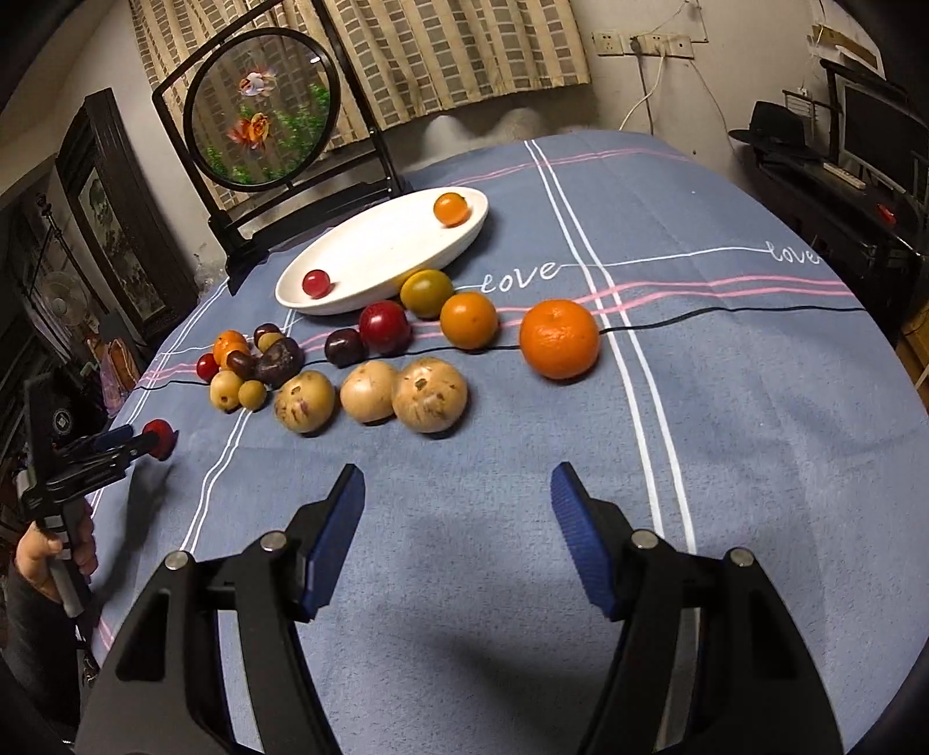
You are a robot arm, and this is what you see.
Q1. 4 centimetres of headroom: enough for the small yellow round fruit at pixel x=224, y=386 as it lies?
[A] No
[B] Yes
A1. B

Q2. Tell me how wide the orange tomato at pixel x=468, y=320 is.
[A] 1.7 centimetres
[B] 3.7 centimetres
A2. B

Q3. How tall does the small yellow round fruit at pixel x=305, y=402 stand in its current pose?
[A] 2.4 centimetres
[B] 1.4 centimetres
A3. A

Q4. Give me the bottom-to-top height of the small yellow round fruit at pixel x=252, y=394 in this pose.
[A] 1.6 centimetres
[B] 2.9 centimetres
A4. A

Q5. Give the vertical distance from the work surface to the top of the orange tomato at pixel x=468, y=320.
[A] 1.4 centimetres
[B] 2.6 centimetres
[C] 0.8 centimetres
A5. B

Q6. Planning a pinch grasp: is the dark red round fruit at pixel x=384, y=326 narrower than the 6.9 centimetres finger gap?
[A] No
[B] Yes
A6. B

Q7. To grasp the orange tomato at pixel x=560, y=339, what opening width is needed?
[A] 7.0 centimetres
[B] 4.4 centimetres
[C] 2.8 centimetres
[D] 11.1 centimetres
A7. B

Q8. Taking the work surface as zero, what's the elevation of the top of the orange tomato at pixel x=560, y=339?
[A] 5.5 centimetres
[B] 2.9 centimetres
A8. B

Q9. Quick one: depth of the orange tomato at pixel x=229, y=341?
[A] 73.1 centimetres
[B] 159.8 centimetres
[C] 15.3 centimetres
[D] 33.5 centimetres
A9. D

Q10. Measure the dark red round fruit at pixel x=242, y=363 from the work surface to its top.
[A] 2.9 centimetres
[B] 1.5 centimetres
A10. A

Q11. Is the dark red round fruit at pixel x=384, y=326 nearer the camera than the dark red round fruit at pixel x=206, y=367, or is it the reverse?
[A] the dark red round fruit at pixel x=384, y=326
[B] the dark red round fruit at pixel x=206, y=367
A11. A

